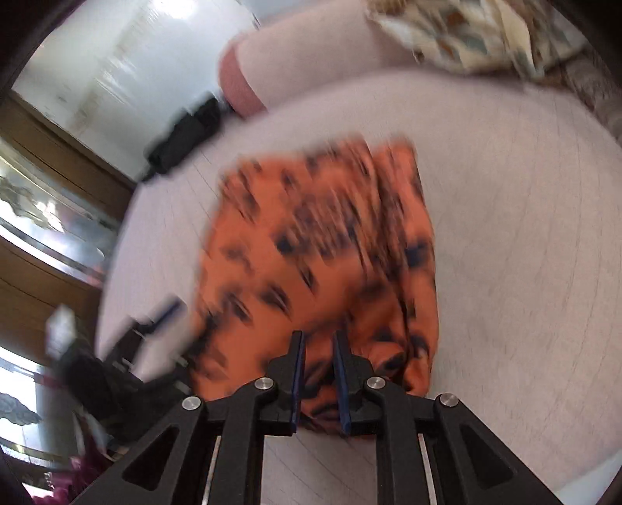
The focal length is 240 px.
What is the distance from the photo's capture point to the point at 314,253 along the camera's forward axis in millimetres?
159

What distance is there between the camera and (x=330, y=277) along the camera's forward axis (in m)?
0.146

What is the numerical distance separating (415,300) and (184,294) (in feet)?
0.977

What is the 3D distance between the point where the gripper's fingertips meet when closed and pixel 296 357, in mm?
34

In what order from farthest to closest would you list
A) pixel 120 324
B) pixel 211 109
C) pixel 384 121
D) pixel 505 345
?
pixel 211 109 → pixel 120 324 → pixel 384 121 → pixel 505 345

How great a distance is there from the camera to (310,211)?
0.596 feet

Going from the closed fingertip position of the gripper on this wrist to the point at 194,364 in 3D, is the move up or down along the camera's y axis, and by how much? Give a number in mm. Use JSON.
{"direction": "down", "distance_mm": 44}

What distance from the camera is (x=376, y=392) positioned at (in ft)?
0.236

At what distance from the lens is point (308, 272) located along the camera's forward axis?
0.504 ft

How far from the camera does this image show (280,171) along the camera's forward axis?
232 millimetres

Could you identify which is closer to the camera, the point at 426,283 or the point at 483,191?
the point at 426,283

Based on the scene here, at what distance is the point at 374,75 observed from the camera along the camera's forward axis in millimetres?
337

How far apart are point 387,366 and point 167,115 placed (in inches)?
44.39

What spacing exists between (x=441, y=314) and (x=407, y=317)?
0.143ft

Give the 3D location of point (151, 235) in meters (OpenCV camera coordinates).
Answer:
(-0.375, -0.084, 0.447)

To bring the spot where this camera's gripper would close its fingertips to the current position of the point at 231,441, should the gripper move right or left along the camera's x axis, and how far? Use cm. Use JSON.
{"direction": "left", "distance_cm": 2.4}

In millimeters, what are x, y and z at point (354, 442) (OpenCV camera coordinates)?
(28, 123, 138)

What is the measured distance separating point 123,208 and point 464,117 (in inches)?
51.61

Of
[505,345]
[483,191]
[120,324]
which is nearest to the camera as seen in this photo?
[505,345]

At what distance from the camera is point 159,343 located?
0.286 meters

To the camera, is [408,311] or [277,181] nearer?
[408,311]

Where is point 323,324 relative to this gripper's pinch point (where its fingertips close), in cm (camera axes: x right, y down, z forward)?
(0.4, -0.6, 1.0)

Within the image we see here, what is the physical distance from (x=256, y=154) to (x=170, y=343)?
1.077 ft

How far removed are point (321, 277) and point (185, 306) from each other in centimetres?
23.3

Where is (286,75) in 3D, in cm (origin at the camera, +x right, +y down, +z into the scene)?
(-6.4, -43.4, 38.8)

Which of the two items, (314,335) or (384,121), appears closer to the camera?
(314,335)

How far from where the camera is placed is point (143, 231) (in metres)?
0.495
